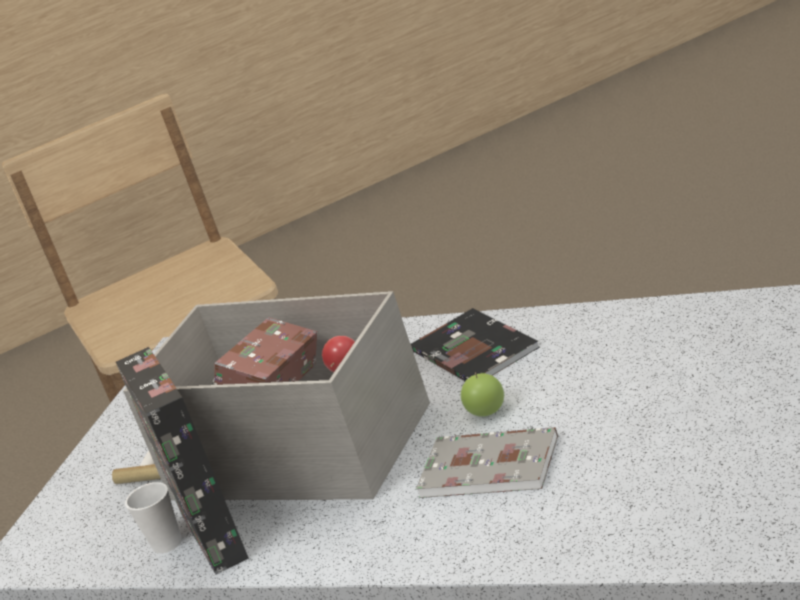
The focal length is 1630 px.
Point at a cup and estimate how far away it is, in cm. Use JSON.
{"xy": [155, 516], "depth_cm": 252.0}
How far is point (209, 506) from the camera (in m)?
2.422
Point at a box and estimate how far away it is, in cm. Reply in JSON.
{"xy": [182, 459], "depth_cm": 237.9}
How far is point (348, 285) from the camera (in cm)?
464.5
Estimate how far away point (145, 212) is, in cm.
495.5
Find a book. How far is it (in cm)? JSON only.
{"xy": [488, 463], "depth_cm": 248.5}
